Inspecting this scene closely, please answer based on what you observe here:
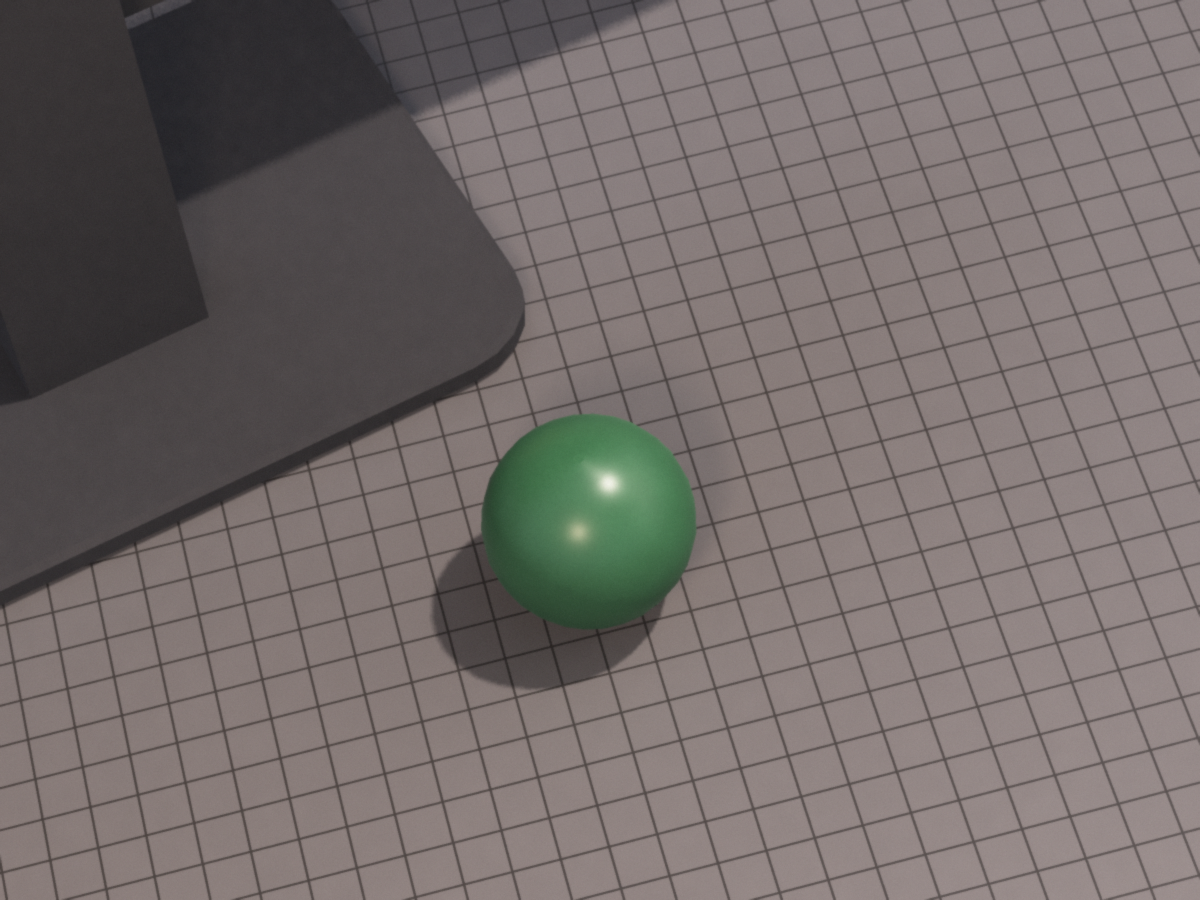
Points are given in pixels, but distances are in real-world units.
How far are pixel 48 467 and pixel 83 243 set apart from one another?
66mm

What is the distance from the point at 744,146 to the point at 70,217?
0.206 m

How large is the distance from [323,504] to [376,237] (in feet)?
0.286

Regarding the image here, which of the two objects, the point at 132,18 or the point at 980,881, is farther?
the point at 132,18

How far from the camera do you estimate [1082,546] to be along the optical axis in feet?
3.400

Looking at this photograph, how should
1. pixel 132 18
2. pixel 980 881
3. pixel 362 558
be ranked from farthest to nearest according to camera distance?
pixel 132 18, pixel 362 558, pixel 980 881

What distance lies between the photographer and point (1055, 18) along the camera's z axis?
1.147 meters

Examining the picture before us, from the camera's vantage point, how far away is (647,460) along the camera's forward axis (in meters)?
1.004

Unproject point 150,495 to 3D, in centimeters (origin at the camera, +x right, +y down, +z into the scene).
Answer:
(-12.3, 1.2, 106.2)

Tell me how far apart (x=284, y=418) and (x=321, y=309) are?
0.039 m

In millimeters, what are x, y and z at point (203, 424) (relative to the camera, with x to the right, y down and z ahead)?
(-110, -7, 1075)

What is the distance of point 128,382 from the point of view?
3.564 ft

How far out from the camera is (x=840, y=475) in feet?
3.469

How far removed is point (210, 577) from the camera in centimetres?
105.7

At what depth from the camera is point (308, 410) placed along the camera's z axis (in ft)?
3.525

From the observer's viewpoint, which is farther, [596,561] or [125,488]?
[125,488]

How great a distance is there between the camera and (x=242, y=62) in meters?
1.153
